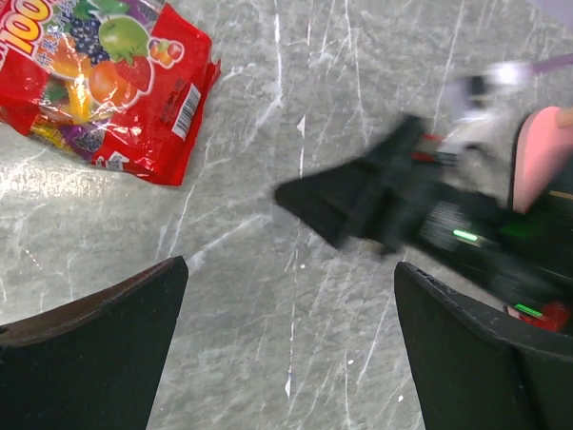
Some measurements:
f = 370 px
**Question:** Report the distance the red candy bag at (108, 75) lies ahead of the fingertips along the gripper's heading.
**Answer:** 7.1in.

**Question:** Give the lateral move that would center the gripper on the red candy bag at (108, 75).
**Answer:** Left 5.7in.

